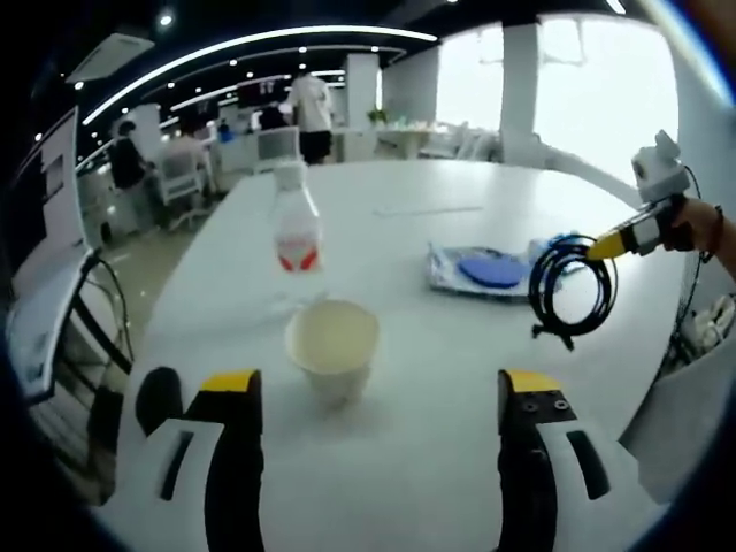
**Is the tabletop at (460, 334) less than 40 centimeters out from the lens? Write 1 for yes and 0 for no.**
1

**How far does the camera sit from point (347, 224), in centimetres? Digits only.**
49.2

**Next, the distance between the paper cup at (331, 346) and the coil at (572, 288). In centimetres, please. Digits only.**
40.6

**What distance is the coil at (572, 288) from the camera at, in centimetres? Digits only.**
32.7

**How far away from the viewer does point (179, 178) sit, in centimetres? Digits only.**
187.8

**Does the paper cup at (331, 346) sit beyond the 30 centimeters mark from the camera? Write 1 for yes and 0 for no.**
0

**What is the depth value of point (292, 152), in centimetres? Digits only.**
204.8

